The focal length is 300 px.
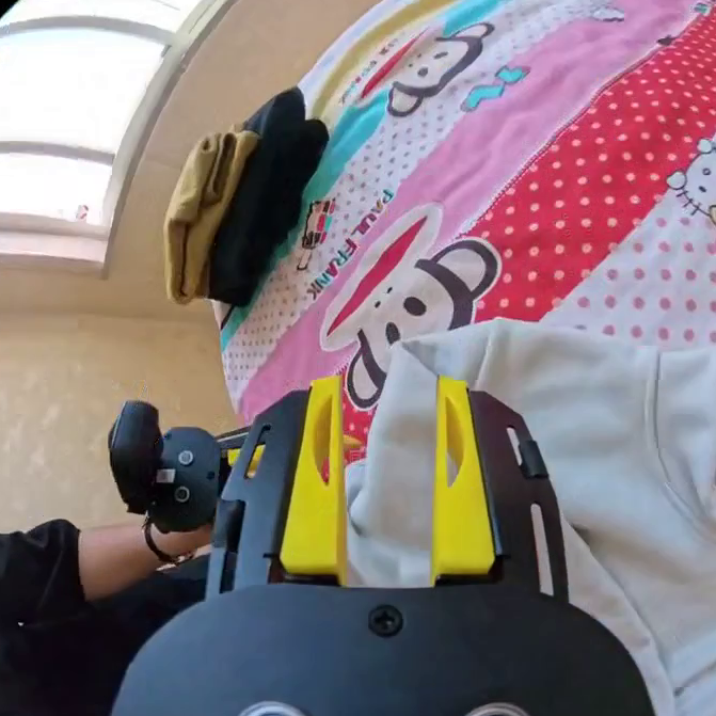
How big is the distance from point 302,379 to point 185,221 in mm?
271

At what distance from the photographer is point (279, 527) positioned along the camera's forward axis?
0.208ft

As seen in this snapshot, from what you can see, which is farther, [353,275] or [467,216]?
[353,275]

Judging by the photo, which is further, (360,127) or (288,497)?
(360,127)

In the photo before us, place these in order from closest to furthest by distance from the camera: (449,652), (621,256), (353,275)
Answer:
(449,652)
(621,256)
(353,275)

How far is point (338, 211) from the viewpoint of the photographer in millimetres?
354

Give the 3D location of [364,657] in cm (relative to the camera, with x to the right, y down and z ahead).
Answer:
(0.0, 4.9, 3.4)

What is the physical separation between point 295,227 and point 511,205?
11.98 inches

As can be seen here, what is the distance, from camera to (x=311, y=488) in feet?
0.24

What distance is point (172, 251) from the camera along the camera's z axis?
0.36 m

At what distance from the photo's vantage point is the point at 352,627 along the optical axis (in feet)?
0.13

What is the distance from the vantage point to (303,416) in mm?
97

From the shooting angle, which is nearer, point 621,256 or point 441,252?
point 621,256

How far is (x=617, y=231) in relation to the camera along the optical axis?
5.69 inches

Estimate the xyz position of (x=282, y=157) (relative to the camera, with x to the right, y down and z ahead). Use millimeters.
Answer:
(-108, -277, 361)

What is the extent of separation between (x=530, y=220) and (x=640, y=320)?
108 millimetres

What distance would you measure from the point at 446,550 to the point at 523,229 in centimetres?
22.5

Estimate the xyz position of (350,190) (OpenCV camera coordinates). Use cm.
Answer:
(-1.2, -20.8, 34.4)

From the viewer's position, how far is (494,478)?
7.0 centimetres

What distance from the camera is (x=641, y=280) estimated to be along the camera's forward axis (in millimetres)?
133

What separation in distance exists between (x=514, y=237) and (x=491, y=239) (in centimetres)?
2.0

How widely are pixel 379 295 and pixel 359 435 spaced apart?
0.14m

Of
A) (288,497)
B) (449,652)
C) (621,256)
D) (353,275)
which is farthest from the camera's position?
(353,275)
